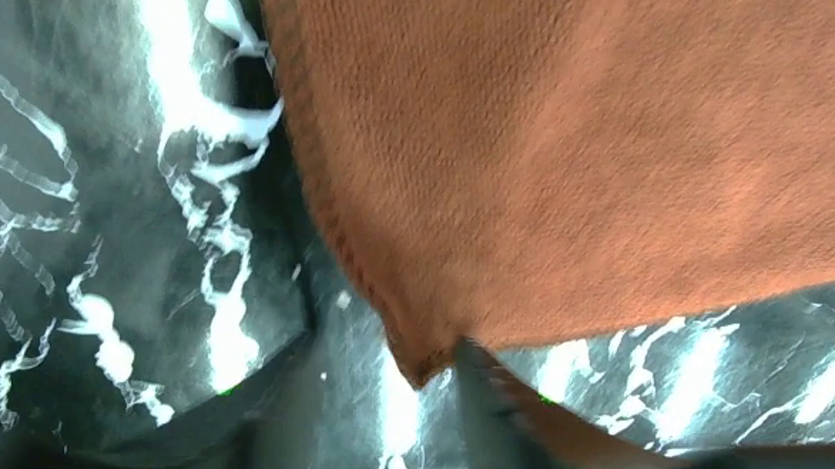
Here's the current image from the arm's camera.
the rust-brown towel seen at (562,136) L/R of the gripper	Right.
